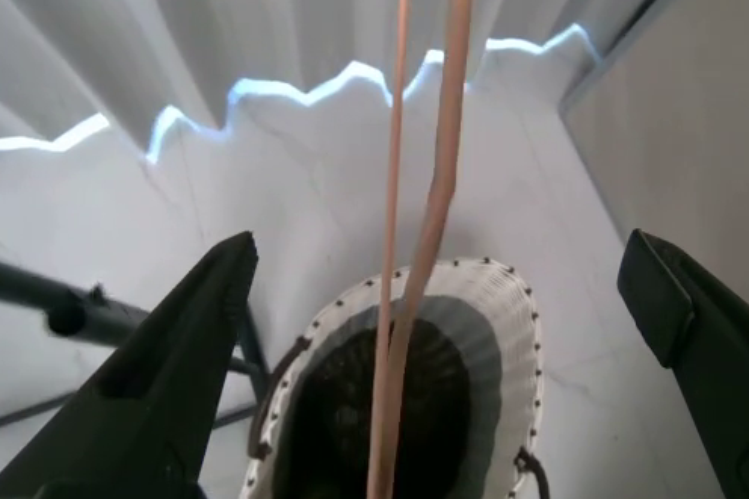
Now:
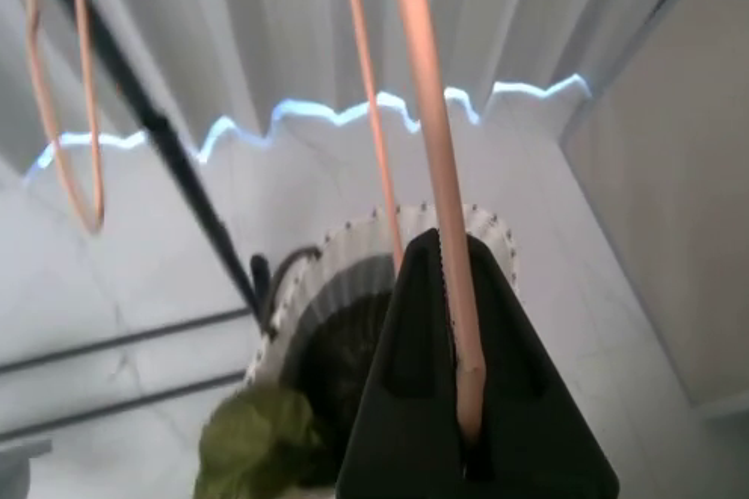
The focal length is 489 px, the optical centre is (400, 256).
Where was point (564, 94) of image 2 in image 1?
[562, 49]
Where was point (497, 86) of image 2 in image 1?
[488, 45]
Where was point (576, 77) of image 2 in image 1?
[576, 28]
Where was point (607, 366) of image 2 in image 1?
[616, 366]
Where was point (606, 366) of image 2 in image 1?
[614, 366]
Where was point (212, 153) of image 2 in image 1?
[162, 151]
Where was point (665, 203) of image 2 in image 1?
[684, 193]
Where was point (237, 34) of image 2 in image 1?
[171, 21]
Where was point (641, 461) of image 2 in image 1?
[650, 463]
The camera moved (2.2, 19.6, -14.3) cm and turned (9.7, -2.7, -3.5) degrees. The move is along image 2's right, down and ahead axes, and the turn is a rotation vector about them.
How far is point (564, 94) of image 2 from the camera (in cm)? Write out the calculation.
Match in image 1: (562, 49)
Lens distortion: small
With the camera's turn undone = (562, 49) rotated by (-9.7, 2.7, 3.5) degrees = (588, 149)
Disparity in y = 149 − 94 = 55 px
Pixels from centre = 149 − 256 = -107 px
Depth = (focal length × move down − pixels from centre × move ahead) ÷ disparity = (489 × 19.6 − (-107) × (-14.3)) ÷ 55 = (9584.4 − 1530.1) ÷ 55 = 8054.3 ÷ 55 = 146.4 cm
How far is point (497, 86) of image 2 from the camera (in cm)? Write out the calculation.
Match in image 1: (488, 45)
Lens distortion: small
With the camera's turn undone = (488, 45) rotated by (-9.7, 2.7, 3.5) degrees = (516, 142)
Disparity in y = 142 − 86 = 56 px
Pixels from centre = 142 − 256 = -114 px
Depth = (focal length × move down − pixels from centre × move ahead) ÷ disparity = (489 × 19.6 − (-114) × (-14.3)) ÷ 56 = (9584.4 − 1630.2) ÷ 56 = 7954.2 ÷ 56 = 142.0 cm
